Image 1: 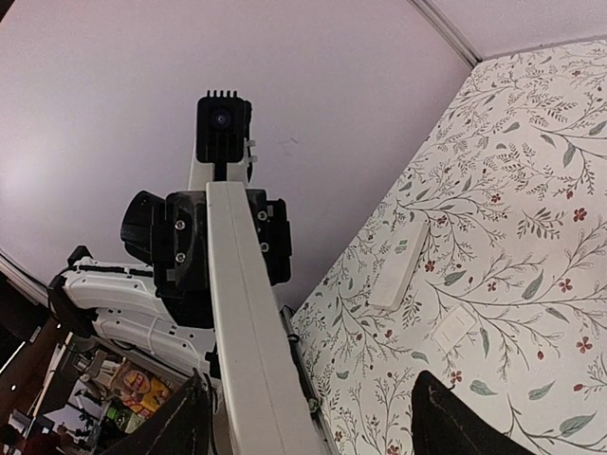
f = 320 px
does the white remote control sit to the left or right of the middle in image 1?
right
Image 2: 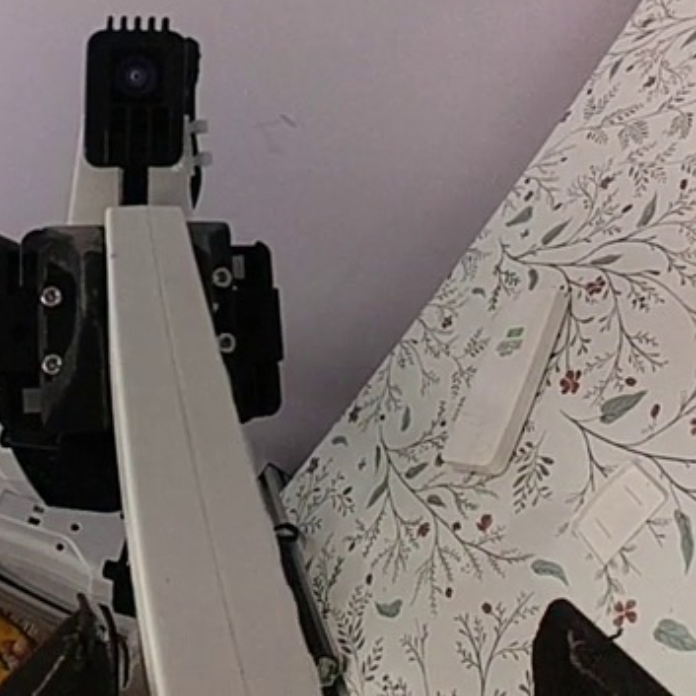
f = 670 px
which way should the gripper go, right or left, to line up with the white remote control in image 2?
right
